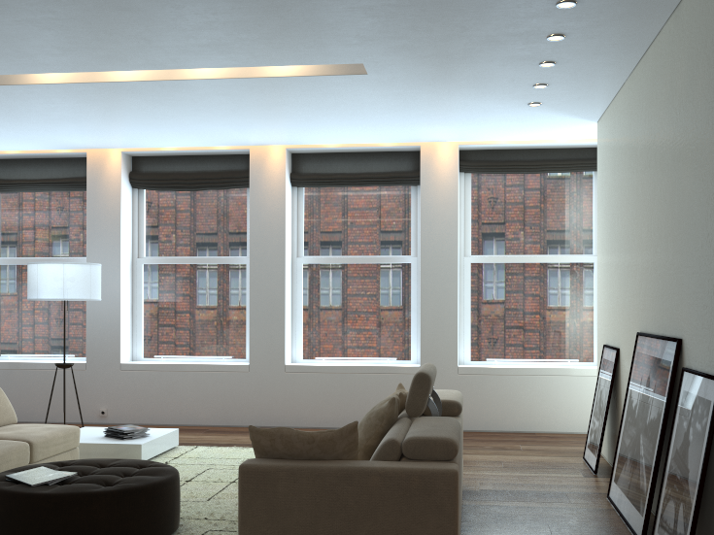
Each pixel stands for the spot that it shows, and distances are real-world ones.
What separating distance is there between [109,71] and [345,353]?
429cm

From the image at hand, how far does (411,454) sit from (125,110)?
474 cm

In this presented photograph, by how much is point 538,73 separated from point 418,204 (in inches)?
130

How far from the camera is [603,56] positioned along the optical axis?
19.2 ft

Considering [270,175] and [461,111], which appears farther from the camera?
[270,175]

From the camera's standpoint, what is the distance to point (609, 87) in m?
6.68

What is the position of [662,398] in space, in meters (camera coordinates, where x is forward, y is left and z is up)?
(4.81, -1.72, -0.74)

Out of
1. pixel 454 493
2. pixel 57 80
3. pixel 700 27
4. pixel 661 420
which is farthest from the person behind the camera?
pixel 57 80

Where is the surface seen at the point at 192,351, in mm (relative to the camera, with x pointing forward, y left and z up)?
(9686, 1846, -953)

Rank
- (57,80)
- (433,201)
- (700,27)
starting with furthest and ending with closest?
(433,201), (57,80), (700,27)

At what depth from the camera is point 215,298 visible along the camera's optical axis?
968 centimetres

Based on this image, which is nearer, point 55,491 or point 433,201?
point 55,491

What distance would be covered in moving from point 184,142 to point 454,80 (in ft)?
11.6

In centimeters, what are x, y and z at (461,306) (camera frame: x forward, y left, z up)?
(931, -114, -42)

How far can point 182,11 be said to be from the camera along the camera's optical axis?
500 cm

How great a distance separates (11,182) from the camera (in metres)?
9.90

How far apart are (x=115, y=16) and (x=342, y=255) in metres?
4.82

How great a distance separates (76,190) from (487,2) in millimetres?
6476

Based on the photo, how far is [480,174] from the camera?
9390mm

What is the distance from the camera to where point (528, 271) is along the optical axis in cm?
924

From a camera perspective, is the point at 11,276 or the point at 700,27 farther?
the point at 11,276

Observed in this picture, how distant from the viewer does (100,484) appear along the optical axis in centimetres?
461

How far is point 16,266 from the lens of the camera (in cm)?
1001
